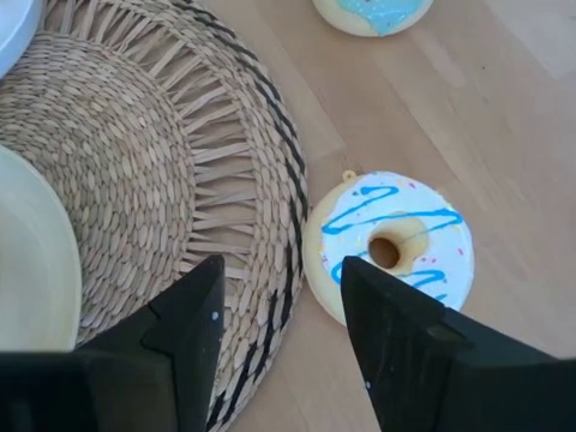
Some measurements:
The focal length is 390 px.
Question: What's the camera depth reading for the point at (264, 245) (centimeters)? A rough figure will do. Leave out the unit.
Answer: 22

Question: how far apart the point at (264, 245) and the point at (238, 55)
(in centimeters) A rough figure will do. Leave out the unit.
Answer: 13

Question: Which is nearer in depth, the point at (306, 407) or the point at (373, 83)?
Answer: point at (306, 407)

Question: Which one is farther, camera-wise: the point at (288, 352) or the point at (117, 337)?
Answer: point at (288, 352)

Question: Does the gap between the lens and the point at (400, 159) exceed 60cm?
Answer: No

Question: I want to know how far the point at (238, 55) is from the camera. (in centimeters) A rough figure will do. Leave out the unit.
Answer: 26

